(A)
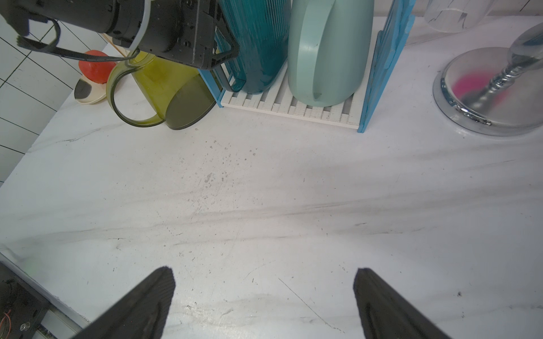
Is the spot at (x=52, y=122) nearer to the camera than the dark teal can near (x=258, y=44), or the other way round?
The dark teal can near (x=258, y=44), it seems.

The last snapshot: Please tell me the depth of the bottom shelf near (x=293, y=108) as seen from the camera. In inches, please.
14.1 in, roughly.

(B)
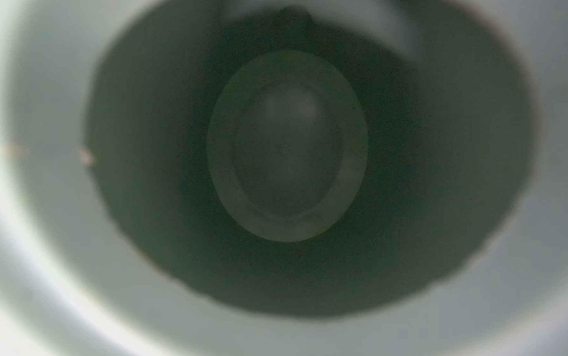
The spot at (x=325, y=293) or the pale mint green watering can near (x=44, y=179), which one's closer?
Going with the pale mint green watering can near (x=44, y=179).

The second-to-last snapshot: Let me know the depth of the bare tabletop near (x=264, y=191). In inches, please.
Approximately 12.9 in.

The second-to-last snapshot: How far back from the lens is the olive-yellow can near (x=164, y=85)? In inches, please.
Somewhere near 14.5 in.

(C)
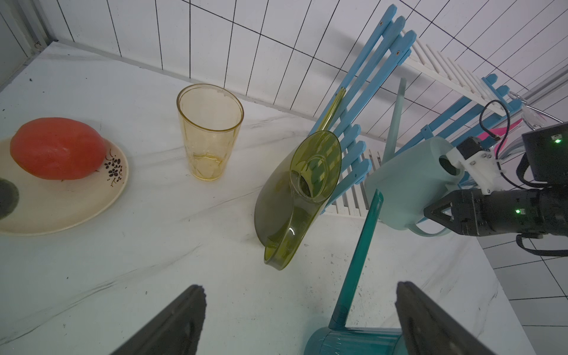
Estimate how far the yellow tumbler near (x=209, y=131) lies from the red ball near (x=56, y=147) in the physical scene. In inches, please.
Looks like 7.0 in.

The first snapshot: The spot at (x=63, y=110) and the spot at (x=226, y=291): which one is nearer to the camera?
The spot at (x=226, y=291) is nearer the lens.

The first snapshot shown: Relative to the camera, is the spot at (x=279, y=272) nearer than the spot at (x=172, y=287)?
nope

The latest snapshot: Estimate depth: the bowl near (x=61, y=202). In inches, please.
10.3 in or so.

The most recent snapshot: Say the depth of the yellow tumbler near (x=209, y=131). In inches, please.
I'd estimate 9.8 in.

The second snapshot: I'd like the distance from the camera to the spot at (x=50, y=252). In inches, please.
It's 1.2 in away.

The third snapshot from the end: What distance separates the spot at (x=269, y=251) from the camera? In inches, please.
Depth: 11.4 in.

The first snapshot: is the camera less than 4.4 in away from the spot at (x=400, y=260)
nope

